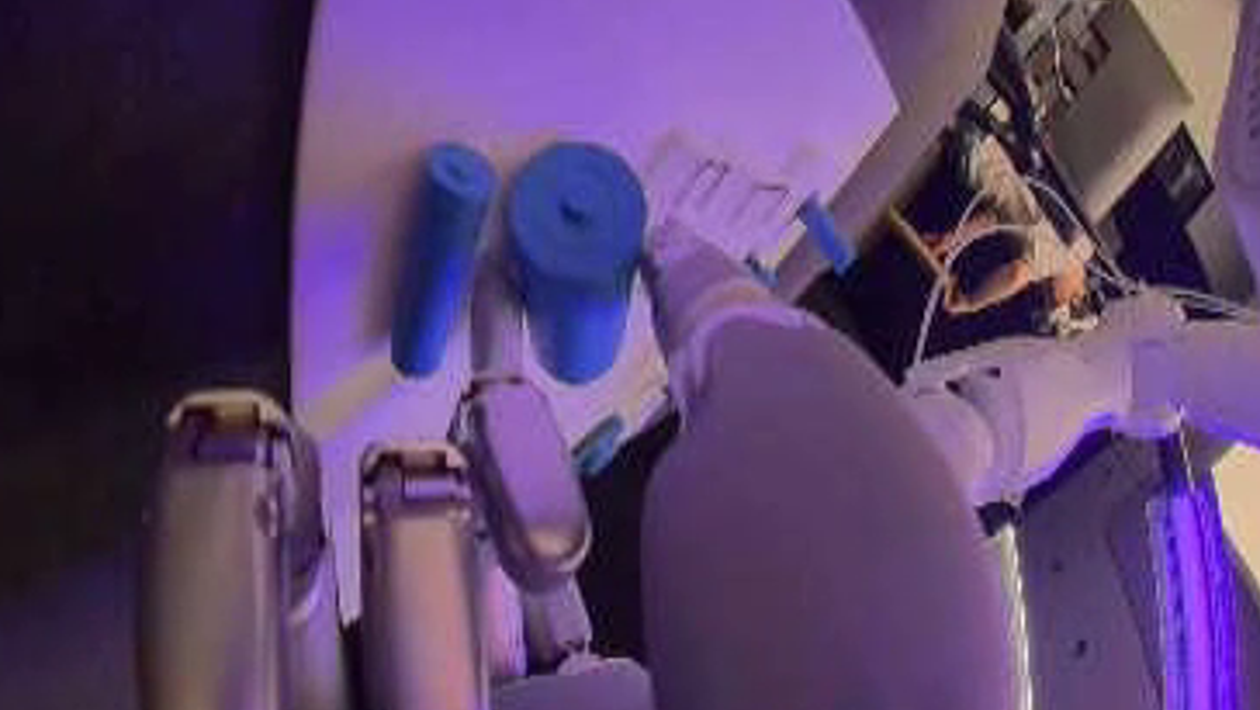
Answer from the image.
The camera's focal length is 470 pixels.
max dimension of the thinner peg ... 0.051 metres
the thinner peg camera distance ... 0.092 metres
